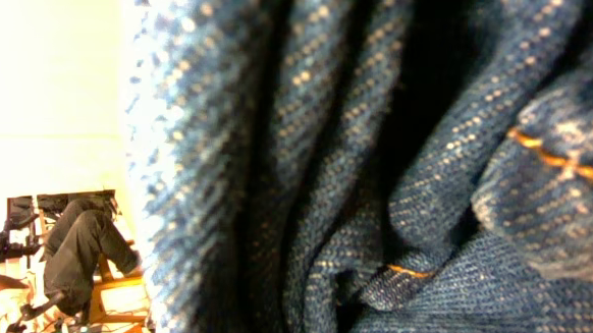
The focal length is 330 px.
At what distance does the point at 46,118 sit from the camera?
84.4 cm

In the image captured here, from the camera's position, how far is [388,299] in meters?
0.080

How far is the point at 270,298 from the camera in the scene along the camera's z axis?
7.1 centimetres

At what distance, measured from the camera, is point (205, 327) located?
58 mm

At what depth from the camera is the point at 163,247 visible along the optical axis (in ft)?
0.181

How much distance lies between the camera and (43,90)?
0.797 metres

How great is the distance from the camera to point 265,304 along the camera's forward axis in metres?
0.070
